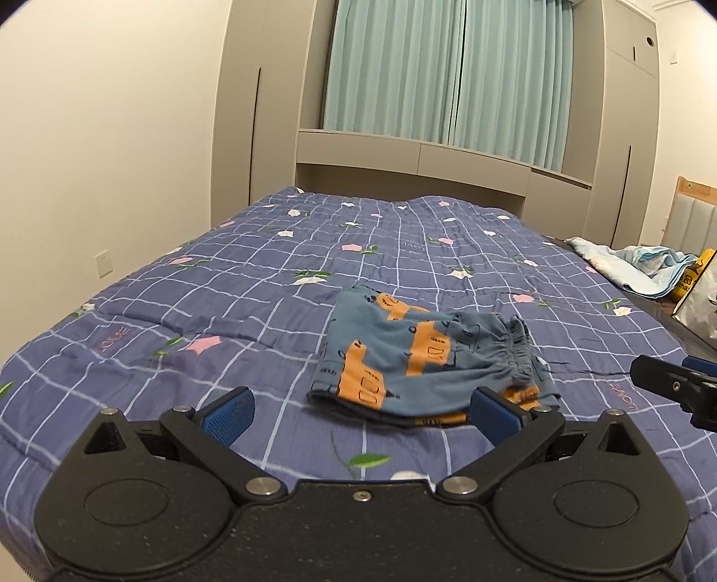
### At which pixel can you see the purple checked floral bedspread, and how far away, in centimetres?
column 251, row 314, 39.3 cm

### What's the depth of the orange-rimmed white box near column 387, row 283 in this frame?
Not visible

